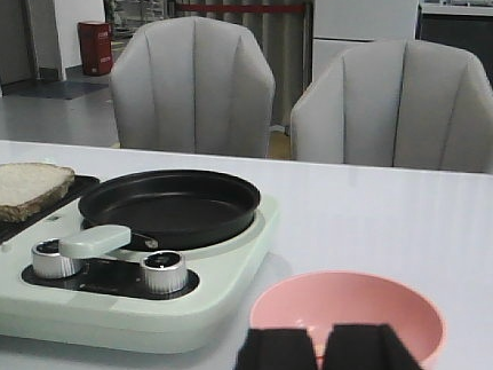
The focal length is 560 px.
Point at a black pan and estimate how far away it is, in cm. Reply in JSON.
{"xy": [174, 210], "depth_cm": 55.8}
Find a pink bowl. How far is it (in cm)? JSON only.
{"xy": [316, 301], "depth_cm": 42.9}
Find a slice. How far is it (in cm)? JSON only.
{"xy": [10, 193], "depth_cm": 54.4}
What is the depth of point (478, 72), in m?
1.255
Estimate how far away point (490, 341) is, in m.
0.468
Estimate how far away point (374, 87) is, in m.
1.334
